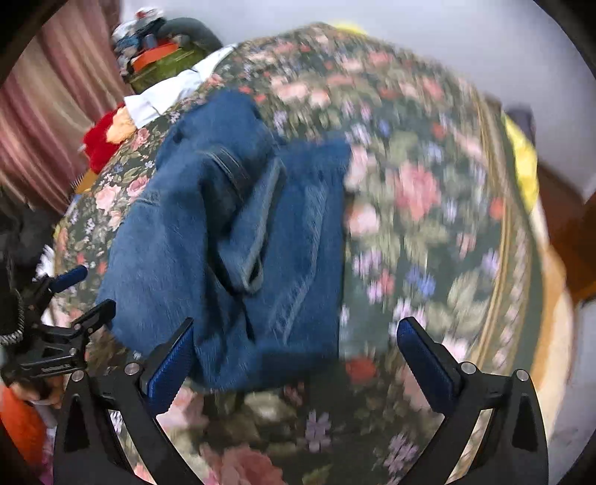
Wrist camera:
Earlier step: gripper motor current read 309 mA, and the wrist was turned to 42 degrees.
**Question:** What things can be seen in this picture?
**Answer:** Folded denim, floral cover, gripper jaws, curtain, pale wall

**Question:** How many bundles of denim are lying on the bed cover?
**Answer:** There is one bundle of denim.

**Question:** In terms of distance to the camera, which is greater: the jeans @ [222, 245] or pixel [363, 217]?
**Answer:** pixel [363, 217]

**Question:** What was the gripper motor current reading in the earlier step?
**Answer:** 309 mA

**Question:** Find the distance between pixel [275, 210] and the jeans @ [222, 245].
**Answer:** approx. 4.8 centimetres

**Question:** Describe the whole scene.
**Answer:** A bundle of blue denim clothing lies on a dark green cover patterned with pink and purple flowers. Black gripper jaws with blue pads reach in from the bottom, and another gripper is partly visible at the left. Behind the cover are a pale wall, a pinkish curtain and a pile of mixed items.

